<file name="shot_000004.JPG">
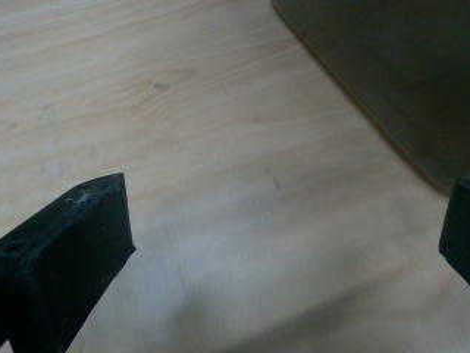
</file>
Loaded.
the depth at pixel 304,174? Around 14.2 centimeters.
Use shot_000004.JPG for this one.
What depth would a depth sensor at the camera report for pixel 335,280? Around 11.6 centimeters.
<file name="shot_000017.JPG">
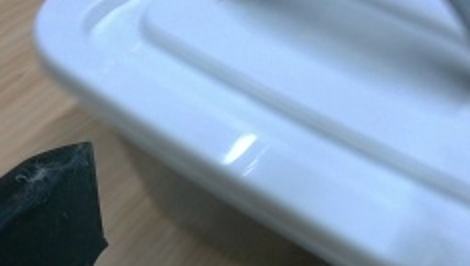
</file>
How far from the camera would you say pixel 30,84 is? Around 34.9 centimeters.
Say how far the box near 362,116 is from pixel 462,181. Around 4.0 centimeters.
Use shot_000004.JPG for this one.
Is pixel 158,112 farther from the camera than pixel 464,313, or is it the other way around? Pixel 158,112.
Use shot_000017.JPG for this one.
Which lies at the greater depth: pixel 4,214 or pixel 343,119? Pixel 343,119.
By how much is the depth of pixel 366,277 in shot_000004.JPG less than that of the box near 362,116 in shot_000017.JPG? 4.1 centimeters.
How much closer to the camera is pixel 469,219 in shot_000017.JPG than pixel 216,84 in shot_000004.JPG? 4.8 centimeters.
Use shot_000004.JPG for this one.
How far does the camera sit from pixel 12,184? Around 15.6 centimeters.
